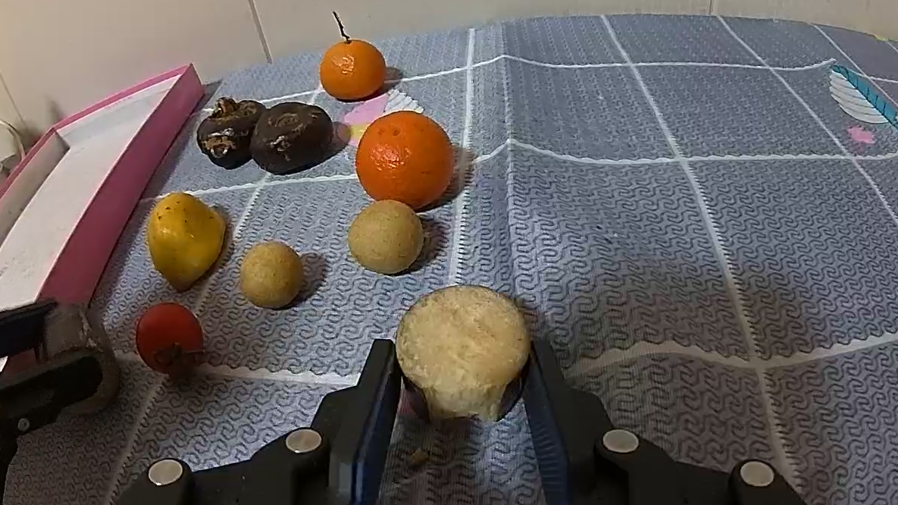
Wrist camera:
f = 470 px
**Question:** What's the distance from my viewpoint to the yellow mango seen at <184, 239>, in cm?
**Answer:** approx. 16.8 centimeters

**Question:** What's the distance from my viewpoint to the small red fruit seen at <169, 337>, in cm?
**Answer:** approx. 13.1 centimeters

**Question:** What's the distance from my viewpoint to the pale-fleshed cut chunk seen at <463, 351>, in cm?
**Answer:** approx. 10.8 centimeters

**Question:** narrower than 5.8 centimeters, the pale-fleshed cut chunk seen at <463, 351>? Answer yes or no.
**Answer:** yes

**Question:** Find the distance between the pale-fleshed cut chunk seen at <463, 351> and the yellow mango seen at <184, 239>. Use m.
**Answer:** approx. 0.131 meters

